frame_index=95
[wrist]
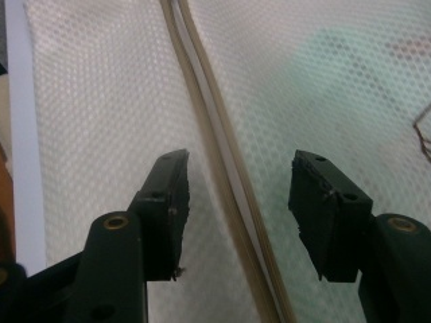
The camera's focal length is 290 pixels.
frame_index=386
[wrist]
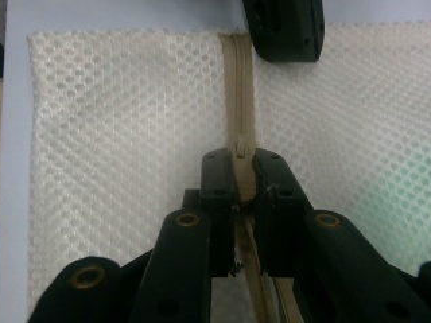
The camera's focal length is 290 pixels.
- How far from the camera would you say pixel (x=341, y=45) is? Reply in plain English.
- About 13.5 centimeters from the camera.
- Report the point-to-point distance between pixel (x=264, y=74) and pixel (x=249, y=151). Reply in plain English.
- 4.5 centimeters
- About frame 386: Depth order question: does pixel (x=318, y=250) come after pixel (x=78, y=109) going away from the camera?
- no
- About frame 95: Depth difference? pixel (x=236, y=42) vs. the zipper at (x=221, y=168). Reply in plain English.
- Pixel (x=236, y=42) sits 2.8 centimeters further back.
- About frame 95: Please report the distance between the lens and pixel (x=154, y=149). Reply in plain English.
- 13.9 centimeters from the camera.
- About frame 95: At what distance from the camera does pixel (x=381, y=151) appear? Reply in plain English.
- About 14.1 centimeters.
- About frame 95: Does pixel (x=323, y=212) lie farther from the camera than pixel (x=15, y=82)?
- no
